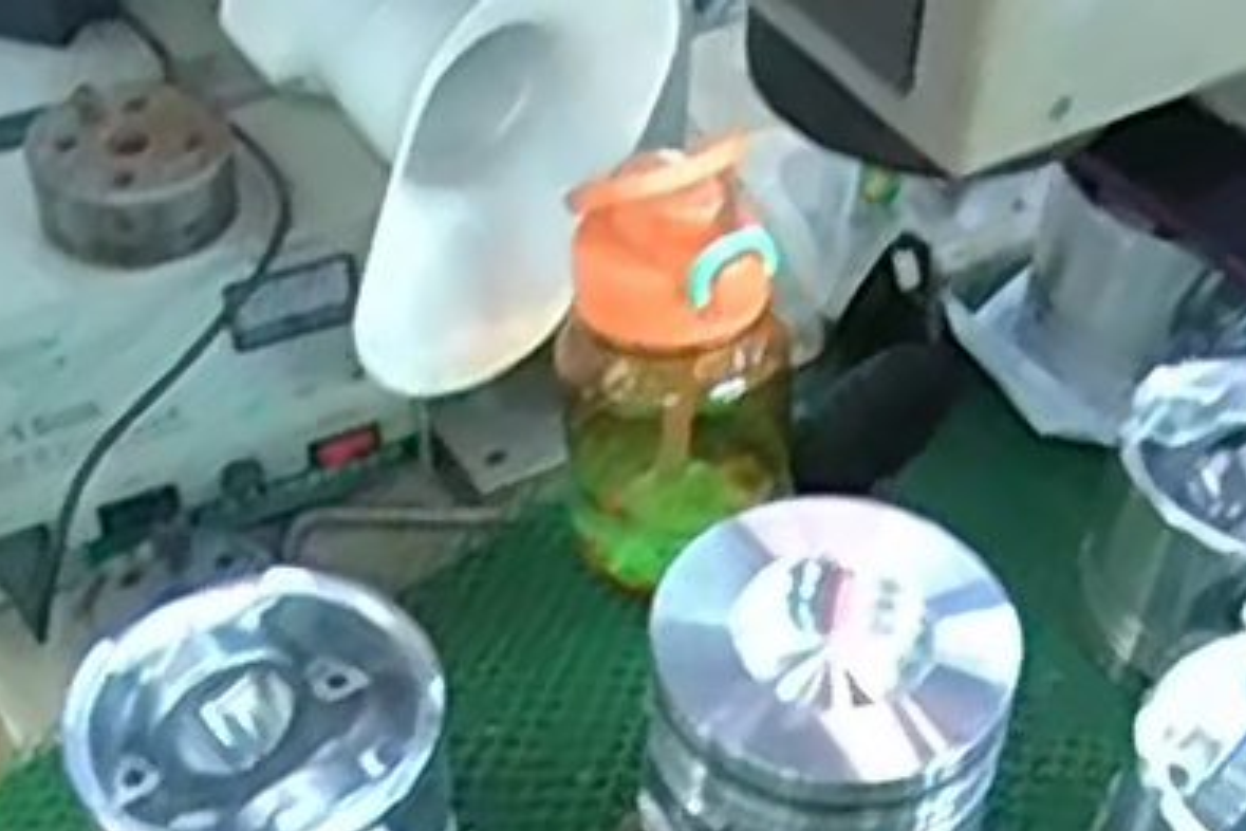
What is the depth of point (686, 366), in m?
0.693
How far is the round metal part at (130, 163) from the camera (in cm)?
69.2
